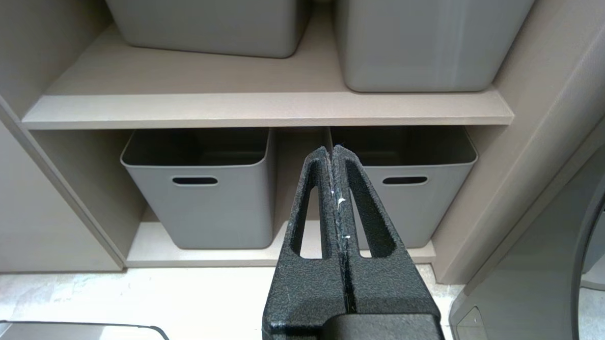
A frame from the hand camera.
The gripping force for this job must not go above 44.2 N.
Query: In this picture, how far from the camera is the point at (226, 11), in cm? Round it. Don't use digits.
Result: fifty-three centimetres
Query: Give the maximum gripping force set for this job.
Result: 44.2 N
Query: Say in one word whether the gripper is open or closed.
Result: Closed
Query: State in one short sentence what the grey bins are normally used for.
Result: They are used for storing and organizing items.
Query: Estimate depth: the beige shelf at (267, 107). In cm, please. Round it. Don't use digits.
Result: fifty centimetres
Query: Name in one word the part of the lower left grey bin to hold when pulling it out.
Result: Handle
